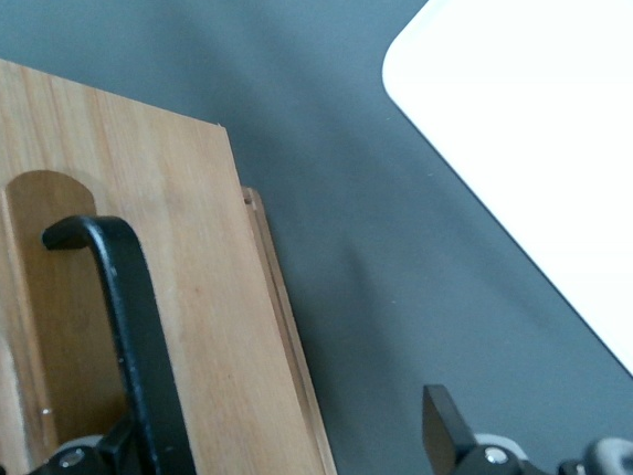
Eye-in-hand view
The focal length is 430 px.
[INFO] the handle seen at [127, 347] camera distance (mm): 117
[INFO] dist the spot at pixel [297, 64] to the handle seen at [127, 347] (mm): 357
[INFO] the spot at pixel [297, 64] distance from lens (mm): 413
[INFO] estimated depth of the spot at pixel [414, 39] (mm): 349
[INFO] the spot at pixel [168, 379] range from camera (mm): 122
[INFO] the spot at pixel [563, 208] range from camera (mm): 301
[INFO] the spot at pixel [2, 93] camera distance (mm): 178
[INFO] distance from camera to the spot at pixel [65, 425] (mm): 134
